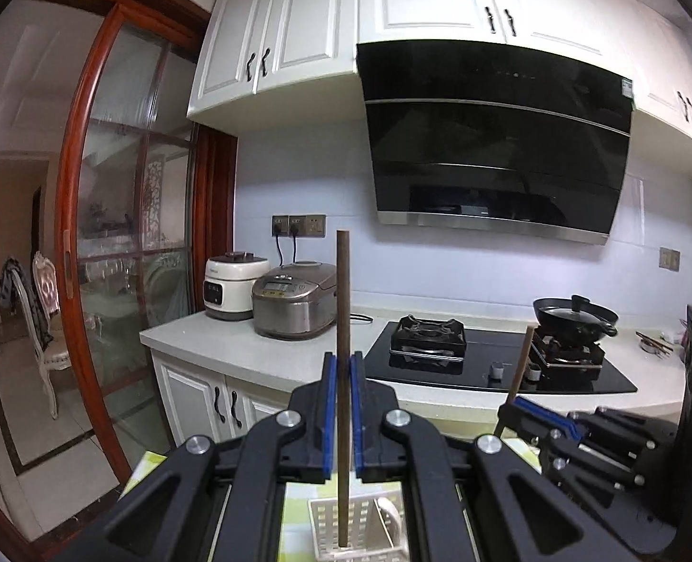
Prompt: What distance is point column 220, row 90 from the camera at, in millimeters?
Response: 871 millimeters

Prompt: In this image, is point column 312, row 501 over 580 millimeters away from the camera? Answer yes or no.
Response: no

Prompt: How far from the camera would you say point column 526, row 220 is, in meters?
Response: 0.850 meters

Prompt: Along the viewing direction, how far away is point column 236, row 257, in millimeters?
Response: 1075 millimeters

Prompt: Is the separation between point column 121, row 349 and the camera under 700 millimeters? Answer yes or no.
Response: no

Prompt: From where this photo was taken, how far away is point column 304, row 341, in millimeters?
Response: 897 millimeters

